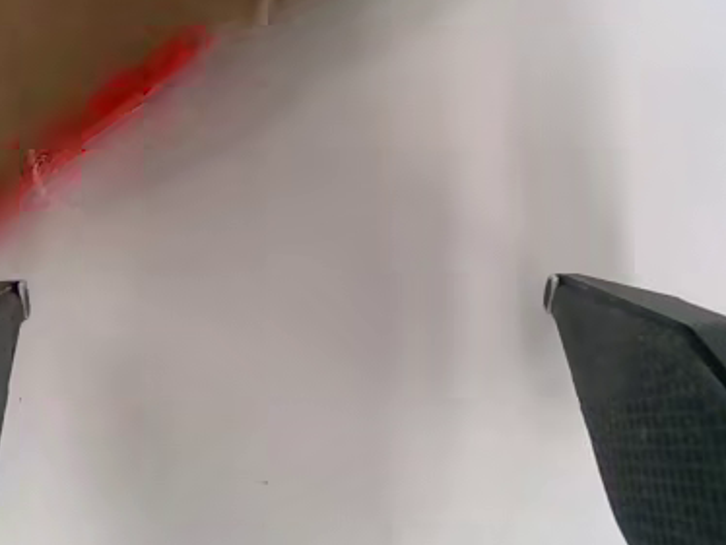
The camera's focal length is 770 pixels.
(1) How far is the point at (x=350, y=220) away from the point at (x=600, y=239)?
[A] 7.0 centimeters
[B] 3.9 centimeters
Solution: B
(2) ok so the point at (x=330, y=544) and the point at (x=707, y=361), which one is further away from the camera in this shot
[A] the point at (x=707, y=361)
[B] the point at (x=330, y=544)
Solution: B
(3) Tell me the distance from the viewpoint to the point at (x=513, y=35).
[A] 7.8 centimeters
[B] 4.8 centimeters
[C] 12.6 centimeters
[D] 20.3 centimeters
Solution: C
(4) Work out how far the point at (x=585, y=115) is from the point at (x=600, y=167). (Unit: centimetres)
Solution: 0.9 centimeters.
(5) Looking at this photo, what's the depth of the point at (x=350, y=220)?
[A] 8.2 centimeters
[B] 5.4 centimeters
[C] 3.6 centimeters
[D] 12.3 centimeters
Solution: D
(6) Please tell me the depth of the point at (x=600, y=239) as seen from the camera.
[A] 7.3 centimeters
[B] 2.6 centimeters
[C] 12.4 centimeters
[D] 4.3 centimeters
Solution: C
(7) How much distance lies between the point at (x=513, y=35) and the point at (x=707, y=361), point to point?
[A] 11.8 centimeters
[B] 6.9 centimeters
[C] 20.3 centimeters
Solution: B
